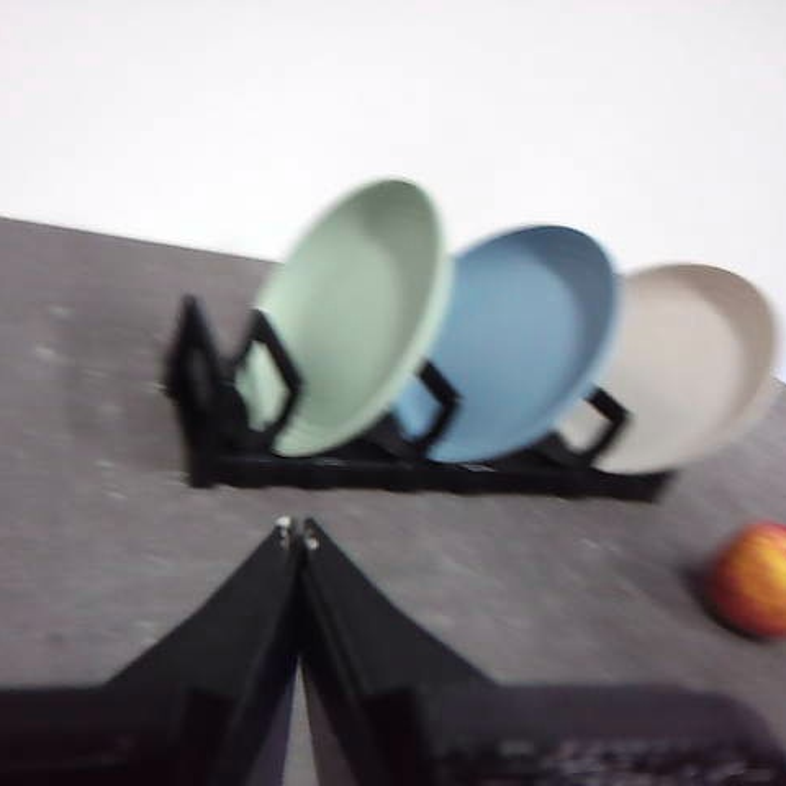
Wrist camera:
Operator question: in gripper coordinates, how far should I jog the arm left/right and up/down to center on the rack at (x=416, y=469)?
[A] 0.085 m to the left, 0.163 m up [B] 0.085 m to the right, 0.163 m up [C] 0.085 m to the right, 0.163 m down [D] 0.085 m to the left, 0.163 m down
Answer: C
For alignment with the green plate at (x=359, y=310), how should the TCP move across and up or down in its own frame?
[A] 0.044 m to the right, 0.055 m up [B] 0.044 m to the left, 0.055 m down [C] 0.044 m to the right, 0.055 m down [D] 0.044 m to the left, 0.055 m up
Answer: C
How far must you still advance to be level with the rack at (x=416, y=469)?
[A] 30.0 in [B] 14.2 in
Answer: B
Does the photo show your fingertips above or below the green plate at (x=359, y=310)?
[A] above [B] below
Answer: B
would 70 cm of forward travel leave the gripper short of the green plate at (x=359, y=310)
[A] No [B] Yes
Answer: A
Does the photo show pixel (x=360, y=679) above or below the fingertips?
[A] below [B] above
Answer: A
